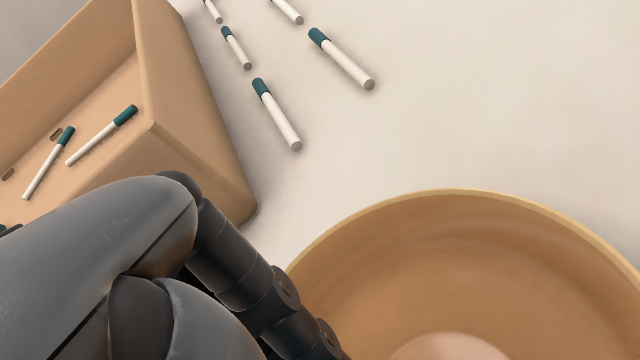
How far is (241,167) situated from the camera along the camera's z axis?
397 mm

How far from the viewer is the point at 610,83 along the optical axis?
25.1 centimetres

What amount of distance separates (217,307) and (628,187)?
0.205m

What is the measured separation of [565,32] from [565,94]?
5.2cm

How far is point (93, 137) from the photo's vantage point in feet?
2.168

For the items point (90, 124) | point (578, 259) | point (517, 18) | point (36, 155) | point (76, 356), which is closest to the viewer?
point (76, 356)

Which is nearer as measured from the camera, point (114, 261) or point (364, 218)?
point (114, 261)

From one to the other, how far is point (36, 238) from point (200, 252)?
59 mm

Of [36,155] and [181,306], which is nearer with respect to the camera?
[181,306]

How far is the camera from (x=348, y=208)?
309 mm

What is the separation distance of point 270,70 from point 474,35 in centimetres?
22.3

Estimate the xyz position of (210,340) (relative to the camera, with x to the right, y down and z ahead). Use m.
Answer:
(-0.020, 0.029, 0.085)

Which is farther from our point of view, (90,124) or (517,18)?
(90,124)

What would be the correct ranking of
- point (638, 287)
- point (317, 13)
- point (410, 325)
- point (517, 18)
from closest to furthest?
1. point (638, 287)
2. point (410, 325)
3. point (517, 18)
4. point (317, 13)

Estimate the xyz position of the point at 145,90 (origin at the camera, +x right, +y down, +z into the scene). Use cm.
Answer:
(-12.4, -6.4, 33.1)

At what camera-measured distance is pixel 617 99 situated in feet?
0.797

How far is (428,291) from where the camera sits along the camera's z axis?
0.227 metres

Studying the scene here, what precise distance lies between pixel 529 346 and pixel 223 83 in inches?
17.14

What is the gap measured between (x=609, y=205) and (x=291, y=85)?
0.298 m

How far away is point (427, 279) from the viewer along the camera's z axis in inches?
9.01

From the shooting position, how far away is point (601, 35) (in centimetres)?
27.2

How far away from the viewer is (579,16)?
29.0 cm

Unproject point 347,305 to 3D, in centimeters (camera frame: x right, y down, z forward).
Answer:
(1.4, 6.5, 24.2)
